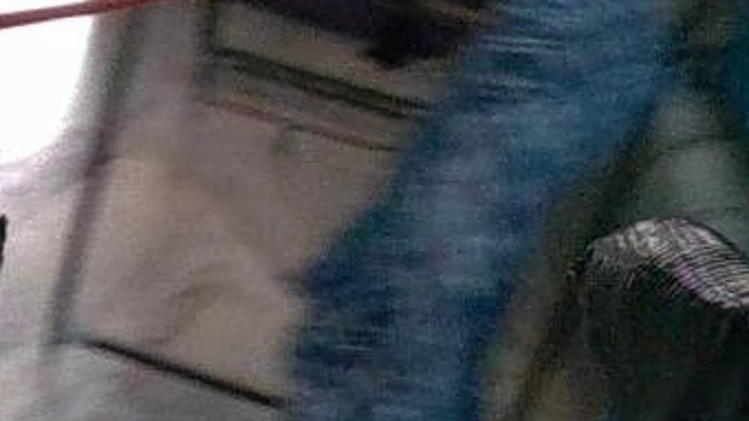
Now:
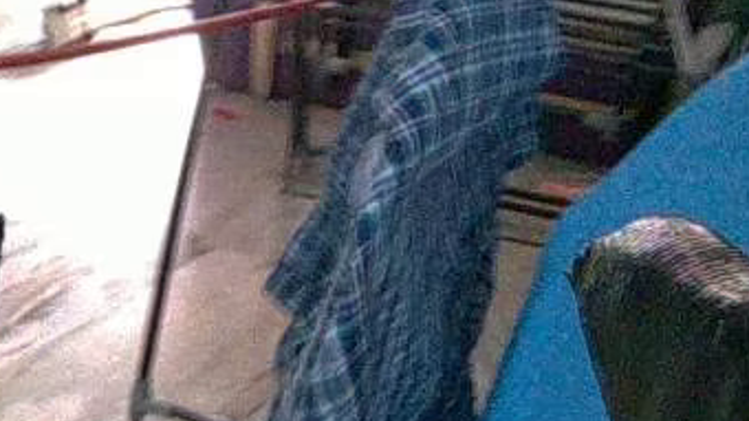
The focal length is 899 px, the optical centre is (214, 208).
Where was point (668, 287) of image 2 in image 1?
on the gripper
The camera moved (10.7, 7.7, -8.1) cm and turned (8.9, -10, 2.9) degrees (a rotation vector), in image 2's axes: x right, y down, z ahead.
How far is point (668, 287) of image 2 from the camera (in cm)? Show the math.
Match in image 1: it moves with the camera, so can't triangulate
Depth by eye ≈ 8.4 cm
